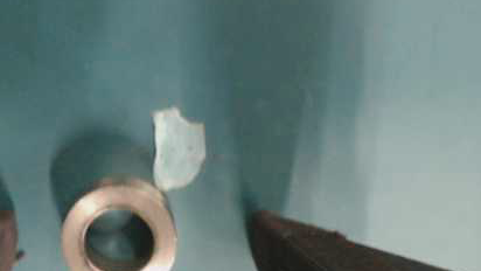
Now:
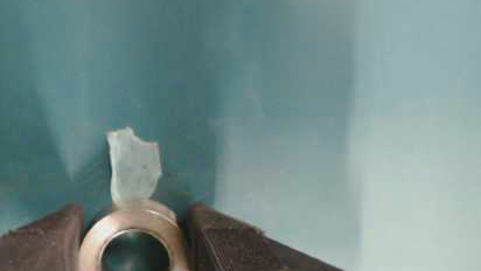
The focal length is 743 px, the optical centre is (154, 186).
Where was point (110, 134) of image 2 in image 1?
[156, 115]
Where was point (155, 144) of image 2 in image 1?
[201, 125]
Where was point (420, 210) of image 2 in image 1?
[465, 200]
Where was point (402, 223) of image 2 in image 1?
[446, 212]
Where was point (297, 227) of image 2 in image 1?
[340, 213]
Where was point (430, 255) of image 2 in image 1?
[472, 245]
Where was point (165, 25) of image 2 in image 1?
[216, 4]
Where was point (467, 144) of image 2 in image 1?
out of view
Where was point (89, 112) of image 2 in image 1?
[135, 91]
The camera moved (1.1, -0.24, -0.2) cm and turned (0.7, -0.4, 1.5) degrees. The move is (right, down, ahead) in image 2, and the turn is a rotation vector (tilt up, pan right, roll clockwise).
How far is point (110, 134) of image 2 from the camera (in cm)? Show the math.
In image 1: (156, 115)
Lens distortion: small
With the camera's turn undone = (156, 115) rotated by (-0.7, 0.4, -1.5) degrees = (159, 124)
Disparity in x = 159 - 110 = 49 px
Pixels from centre = 159 - 154 = 5 px
Depth = (focal length · move right - pixels from centre · move ahead) / disparity = (743 · 1.1 - 5 · (-0.2)) / 49 = (817.3 - (-1)) / 49 = 818.3 / 49 = 16.7 cm
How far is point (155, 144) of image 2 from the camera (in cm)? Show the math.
In image 1: (201, 125)
Lens distortion: small
With the camera's turn undone = (201, 125) rotated by (-0.7, 0.4, -1.5) degrees = (205, 133)
Disparity in x = 205 - 155 = 50 px
Pixels from centre = 205 - 154 = 51 px
Depth = (focal length · move right - pixels from centre · move ahead) / disparity = (743 · 1.1 - 51 · (-0.2)) / 50 = (817.3 - (-10.2)) / 50 = 827.5 / 50 = 16.6 cm
